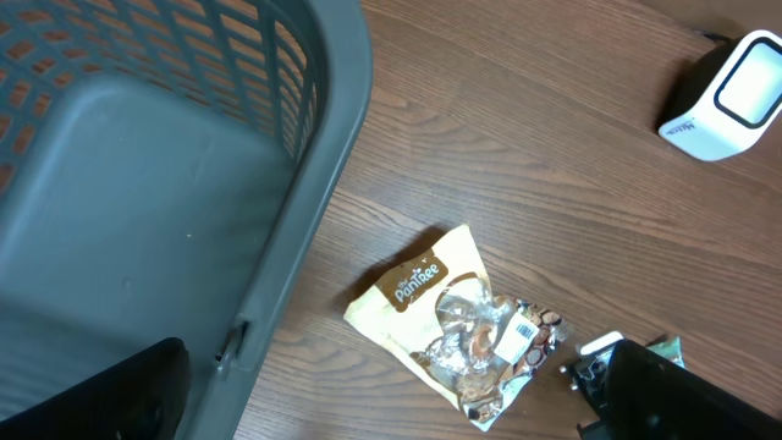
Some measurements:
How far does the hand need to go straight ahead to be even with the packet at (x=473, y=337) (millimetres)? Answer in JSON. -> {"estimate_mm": 251}
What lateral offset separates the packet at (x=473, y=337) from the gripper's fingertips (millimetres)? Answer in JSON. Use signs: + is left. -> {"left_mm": -85}
